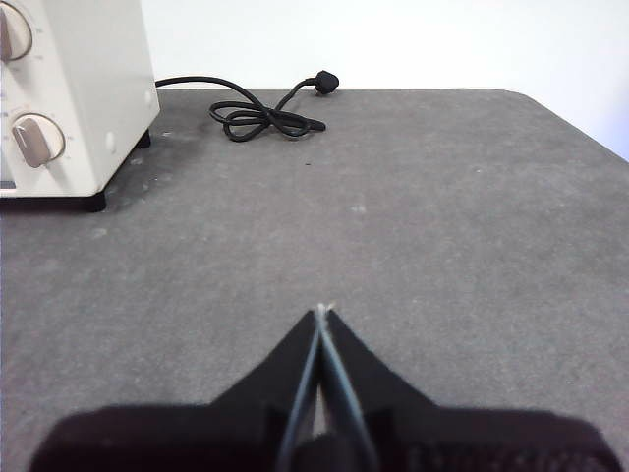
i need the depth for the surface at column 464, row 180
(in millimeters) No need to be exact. 471
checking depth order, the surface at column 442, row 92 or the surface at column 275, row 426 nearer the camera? surface at column 275, row 426
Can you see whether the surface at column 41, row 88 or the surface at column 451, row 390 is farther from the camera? surface at column 41, row 88
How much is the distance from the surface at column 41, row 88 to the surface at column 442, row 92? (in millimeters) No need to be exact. 592
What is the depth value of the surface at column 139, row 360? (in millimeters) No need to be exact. 261
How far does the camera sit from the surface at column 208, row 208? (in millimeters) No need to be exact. 406
